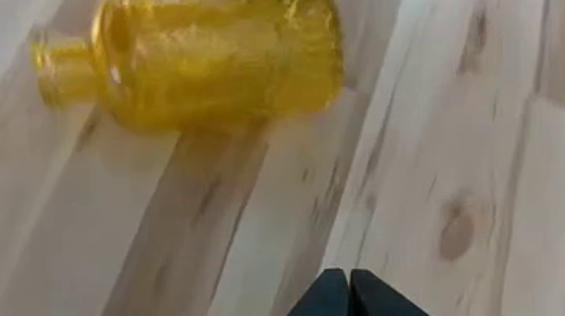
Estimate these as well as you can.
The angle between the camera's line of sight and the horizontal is 68 deg.
